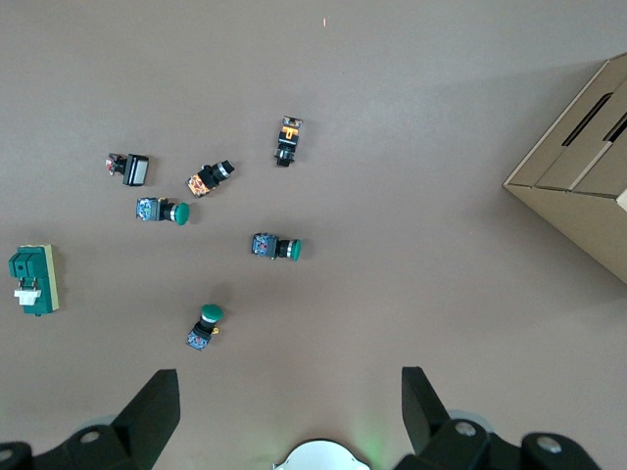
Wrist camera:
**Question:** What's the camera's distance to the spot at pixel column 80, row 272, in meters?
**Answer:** Approx. 0.673 meters.

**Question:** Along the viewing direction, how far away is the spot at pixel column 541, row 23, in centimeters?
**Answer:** Approx. 57.3 centimeters.

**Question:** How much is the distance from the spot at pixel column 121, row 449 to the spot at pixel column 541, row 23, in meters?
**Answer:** Approx. 0.726 meters.

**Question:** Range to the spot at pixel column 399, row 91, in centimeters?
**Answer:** Approx. 59.8 centimeters.

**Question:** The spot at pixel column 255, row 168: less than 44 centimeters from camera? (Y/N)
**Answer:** N.

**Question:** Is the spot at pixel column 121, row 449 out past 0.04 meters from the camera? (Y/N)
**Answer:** Y.

